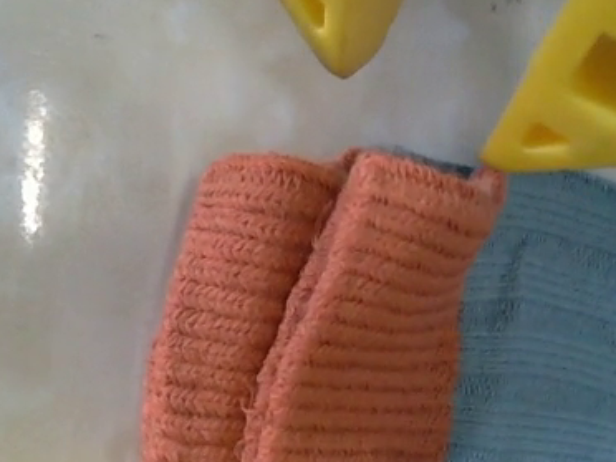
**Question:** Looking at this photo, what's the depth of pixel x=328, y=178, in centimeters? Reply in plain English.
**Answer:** In this image, the depth of pixel x=328, y=178 is roughly 10 cm.

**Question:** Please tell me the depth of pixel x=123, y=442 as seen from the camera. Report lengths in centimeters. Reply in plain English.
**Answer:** In this image, the depth of pixel x=123, y=442 is roughly 10 cm.

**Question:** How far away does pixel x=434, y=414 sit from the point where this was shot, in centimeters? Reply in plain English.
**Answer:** In camera coordinates, pixel x=434, y=414 has a depth of 10 cm.

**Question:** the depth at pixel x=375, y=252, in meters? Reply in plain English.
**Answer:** Pixel x=375, y=252 is at a depth of 0.09 m.

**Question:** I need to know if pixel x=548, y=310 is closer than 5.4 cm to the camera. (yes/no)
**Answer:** no

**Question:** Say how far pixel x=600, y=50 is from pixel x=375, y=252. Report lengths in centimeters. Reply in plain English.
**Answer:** Pixel x=375, y=252 lies at a distance from pixel x=600, y=50 of about 4 cm.

